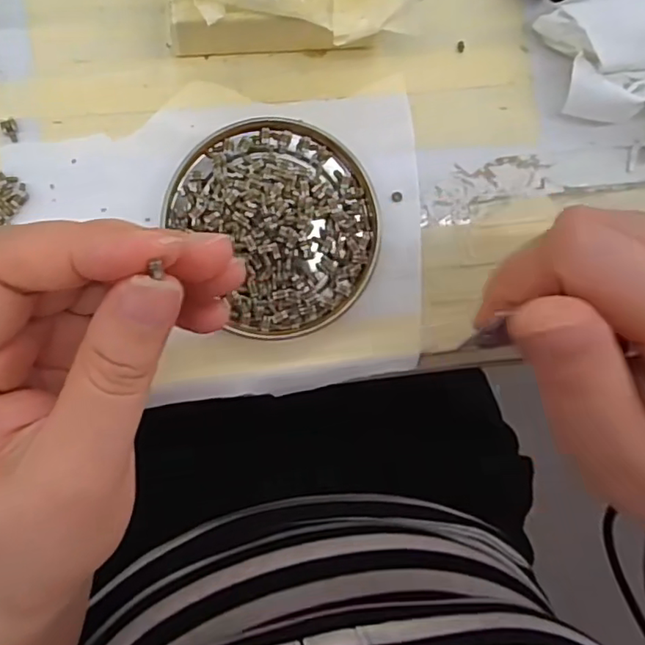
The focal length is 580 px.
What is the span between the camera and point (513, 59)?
0.757 feet

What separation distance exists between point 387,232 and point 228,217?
63 millimetres

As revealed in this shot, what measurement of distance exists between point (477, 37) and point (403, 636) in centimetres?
22.6

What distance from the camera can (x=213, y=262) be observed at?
14.7 centimetres

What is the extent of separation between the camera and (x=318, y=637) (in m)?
0.237

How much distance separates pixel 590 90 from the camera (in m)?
0.224

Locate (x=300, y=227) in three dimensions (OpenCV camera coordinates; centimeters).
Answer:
(-0.9, -3.7, 21.3)

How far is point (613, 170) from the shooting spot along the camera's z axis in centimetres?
24.4

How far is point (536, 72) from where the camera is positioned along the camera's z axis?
232 mm

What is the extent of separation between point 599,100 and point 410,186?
77 mm

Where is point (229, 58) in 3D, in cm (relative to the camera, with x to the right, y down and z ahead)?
(-3.6, -10.3, 20.8)

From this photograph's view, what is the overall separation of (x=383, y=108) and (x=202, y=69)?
0.072 meters

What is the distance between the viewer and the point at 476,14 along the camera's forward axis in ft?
0.741

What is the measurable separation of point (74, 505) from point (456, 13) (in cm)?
21.8

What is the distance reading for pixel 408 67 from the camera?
0.730 feet

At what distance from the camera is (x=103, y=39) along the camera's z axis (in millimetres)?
197

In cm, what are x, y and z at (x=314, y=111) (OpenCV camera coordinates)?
(-0.4, -8.3, 21.5)
